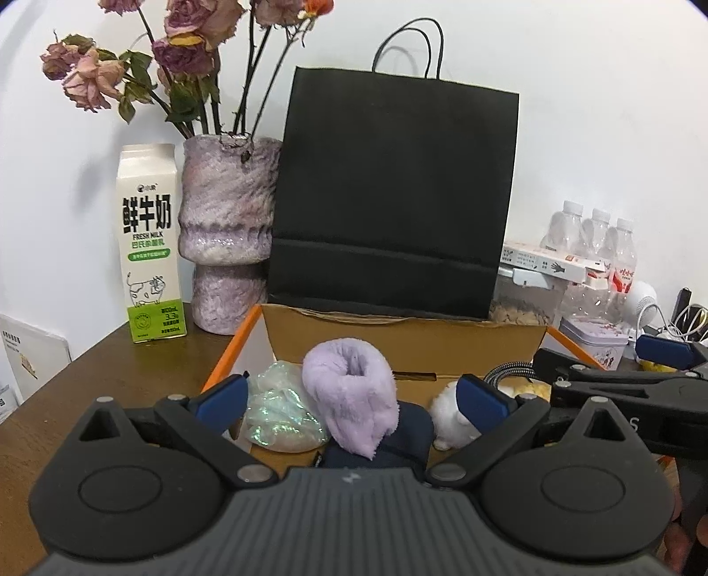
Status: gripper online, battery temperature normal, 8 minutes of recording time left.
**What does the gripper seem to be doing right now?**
It seems to be picking up or putting down a fluffy lilac item at an open cardboard box.

**What depth does the camera see the milk carton at [149, 243] at? Measure in cm. No need to be exact. Say it as you would aloud.**
Thirty-two centimetres.

**For this image, determine the depth of the point at [490, 170]. Measure in cm. No need to be exact. Say it as you would aloud.**
Thirty-one centimetres.

**Of the two, the point at [168, 522] and the point at [486, 83], which one is farther back?**
The point at [486, 83].

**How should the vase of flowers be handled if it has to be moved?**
Keep it upright and lift it gently.

**Depth of the black paper bag at [393, 199] from the viewer? Measure in cm. No need to be exact. Say it as you would aloud.**
Thirty-four centimetres.

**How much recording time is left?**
There are 8 minutes of recording time left.

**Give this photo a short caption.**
Gripper over a box of assorted items

